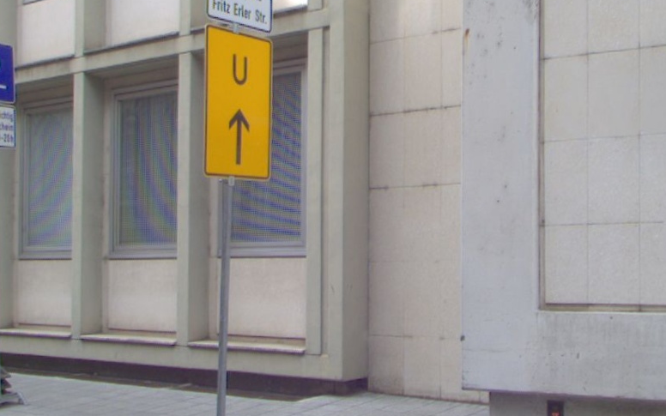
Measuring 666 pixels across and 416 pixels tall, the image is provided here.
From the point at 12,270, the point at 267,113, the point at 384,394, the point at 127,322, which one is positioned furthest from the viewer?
the point at 12,270

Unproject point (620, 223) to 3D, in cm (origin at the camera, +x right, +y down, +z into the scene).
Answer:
(174, 9, 508)

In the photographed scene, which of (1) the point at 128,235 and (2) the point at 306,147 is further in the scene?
(1) the point at 128,235

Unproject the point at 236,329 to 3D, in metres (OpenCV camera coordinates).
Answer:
(-1.18, 1.44, 10.27)

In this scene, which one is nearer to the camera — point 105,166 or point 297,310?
point 297,310

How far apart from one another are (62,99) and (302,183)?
4510 millimetres

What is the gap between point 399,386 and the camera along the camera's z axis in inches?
362

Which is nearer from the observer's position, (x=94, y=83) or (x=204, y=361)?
(x=204, y=361)

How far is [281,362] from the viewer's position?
9.48m

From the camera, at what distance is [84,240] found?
37.6 feet

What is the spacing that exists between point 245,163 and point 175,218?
19.5 ft

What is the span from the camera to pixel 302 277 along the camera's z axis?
9.81 meters

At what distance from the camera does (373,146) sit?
9.61 metres

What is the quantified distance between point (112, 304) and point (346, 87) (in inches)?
183

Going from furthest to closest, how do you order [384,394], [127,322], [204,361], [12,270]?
[12,270] → [127,322] → [204,361] → [384,394]

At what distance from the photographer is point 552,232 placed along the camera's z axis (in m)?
5.27

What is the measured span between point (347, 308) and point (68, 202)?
518 centimetres

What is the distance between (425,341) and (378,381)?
2.37 feet

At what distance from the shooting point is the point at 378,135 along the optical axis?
9.59 m

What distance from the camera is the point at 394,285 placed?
936 centimetres

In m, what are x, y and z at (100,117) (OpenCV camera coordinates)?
(-3.20, -1.19, 11.74)

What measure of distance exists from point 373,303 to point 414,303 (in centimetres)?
52

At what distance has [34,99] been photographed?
41.7ft
